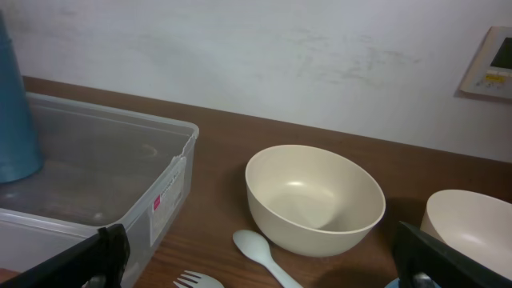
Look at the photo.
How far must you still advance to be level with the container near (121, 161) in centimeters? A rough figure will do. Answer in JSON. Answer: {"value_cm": 26}
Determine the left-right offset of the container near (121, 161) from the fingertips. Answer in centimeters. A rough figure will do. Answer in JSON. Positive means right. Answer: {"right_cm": -19}
